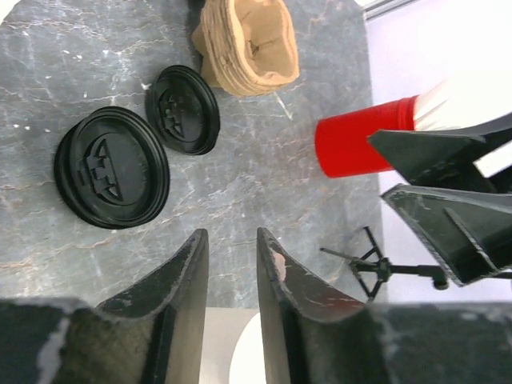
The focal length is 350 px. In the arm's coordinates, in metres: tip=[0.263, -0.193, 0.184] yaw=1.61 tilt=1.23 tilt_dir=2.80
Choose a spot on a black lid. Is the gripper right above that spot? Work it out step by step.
Black lid: pixel (182, 107)
Going straight down, the gripper lands at: (67, 246)
Error right in the picture ≈ 0.102 m
Error up in the picture ≈ 0.144 m
Picture right, in the arm's axes = (cos(yaw), sin(yaw)) = (cos(1.61), sin(1.61)) = (-0.039, 0.999)
Picture up, in the arm's axes = (-sin(yaw), cos(yaw)) = (-0.999, -0.039)
Move = error right × picture right + error up × picture up = 0.102 × (-0.039, 0.999) + 0.144 × (-0.999, -0.039) = (-0.148, 0.096) m
New position = tip + move = (0.263, -0.193) + (-0.148, 0.096) = (0.115, -0.097) m
Length of the move = √((-0.148)² + 0.096²) = 0.176 m
Lined up (within 0.02 m)? 0.176 ≥ 0.02, so no
